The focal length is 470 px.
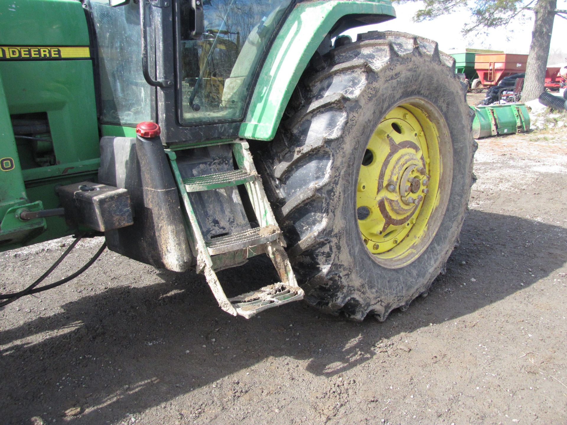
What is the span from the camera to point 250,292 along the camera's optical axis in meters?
2.21

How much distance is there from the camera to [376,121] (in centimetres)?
249

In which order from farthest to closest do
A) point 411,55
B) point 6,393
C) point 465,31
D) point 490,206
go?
point 465,31
point 490,206
point 411,55
point 6,393

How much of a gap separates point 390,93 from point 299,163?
0.65 m

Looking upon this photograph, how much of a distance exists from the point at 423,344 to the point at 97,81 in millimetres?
2177

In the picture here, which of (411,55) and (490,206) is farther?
(490,206)

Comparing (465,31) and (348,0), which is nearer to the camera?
(348,0)

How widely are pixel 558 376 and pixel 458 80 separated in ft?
5.82

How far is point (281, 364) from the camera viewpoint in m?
2.37

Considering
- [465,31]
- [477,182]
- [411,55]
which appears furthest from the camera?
[465,31]

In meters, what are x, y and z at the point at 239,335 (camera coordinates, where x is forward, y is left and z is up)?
(2.62, 0.24, -0.68)

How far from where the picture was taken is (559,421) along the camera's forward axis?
79.0 inches

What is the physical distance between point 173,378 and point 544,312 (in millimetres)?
2181

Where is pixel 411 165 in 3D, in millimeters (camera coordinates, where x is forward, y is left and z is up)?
(2877, -778, 284)

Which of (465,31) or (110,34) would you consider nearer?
(110,34)

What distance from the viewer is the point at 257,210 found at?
2312 millimetres

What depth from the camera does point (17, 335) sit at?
2670 mm

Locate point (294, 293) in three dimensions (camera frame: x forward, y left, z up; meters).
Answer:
(2.20, -0.05, -0.38)

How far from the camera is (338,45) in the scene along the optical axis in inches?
103

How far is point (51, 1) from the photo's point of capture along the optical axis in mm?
2193

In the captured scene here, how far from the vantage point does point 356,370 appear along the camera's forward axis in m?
2.33

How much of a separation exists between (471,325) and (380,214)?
82cm

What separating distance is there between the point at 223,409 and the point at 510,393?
1.30m
